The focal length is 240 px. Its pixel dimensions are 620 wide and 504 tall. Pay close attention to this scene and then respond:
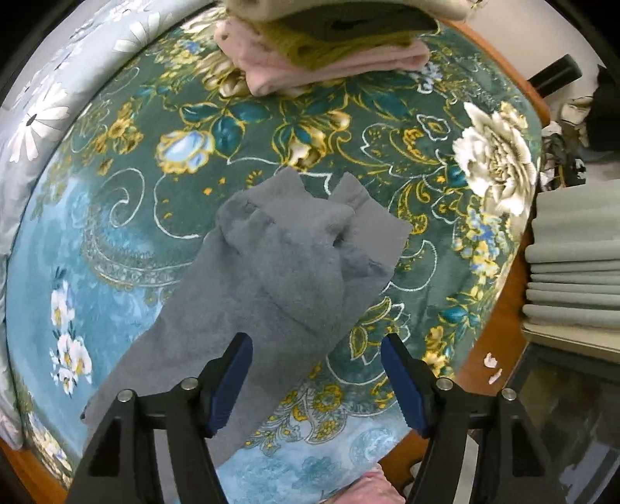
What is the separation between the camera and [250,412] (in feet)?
0.813

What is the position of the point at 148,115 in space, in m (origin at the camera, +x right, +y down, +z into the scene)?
(-0.221, -0.207, 0.216)

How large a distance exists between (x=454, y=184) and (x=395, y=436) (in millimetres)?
360

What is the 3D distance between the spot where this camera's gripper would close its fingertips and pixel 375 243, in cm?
14.7

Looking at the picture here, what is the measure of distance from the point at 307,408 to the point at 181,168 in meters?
0.328

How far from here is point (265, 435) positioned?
0.256 meters

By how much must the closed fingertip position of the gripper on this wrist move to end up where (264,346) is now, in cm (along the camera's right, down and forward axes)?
(-5.2, 4.8, 11.4)

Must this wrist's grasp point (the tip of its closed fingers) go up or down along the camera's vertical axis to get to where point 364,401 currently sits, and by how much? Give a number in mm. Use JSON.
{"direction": "down", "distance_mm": 132}

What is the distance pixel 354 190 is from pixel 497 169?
9.86 inches

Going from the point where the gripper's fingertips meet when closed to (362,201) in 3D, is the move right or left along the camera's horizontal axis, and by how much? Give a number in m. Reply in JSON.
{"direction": "right", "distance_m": 0.054}

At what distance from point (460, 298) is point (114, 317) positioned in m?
0.447

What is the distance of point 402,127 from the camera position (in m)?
0.257

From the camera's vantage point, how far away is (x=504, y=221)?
0.268 metres

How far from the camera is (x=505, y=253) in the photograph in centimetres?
27.0

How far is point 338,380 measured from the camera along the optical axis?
259 mm

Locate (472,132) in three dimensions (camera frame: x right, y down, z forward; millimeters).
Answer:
(252, -211, 264)

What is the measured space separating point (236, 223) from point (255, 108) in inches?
6.09

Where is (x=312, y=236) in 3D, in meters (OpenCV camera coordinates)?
(0.001, -0.028, 0.212)

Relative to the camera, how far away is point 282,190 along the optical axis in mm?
230

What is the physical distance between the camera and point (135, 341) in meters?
0.224

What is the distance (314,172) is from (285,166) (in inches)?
1.29

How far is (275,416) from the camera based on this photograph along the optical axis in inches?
10.08
